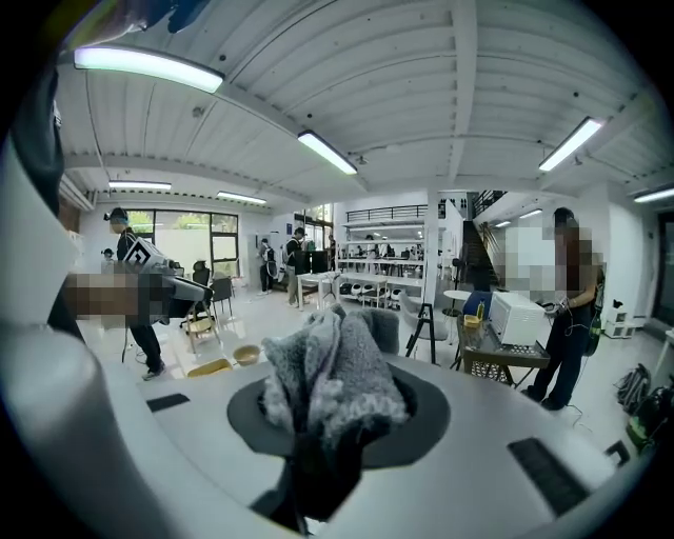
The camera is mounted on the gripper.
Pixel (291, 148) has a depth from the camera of 2.23m.
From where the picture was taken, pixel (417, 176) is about 3.18m away.
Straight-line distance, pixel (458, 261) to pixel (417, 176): 2.15m.
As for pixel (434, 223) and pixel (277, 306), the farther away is pixel (277, 306).
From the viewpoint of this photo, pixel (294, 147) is 2.21m away.
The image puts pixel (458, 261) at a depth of 2.72m.
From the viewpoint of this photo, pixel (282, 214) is 5.61m away.
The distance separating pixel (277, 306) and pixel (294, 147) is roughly 3.29m.
